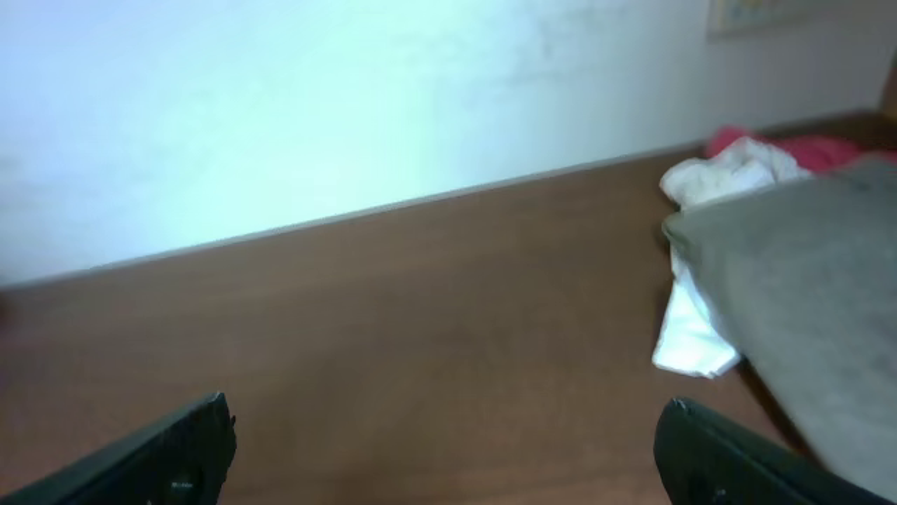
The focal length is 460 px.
Looking through the camera, the grey garment located at (x=789, y=247) is about 37.8 cm away.
Measured sideways from the fingers, the position of the grey garment located at (x=789, y=247) is 28.8 cm to the right.
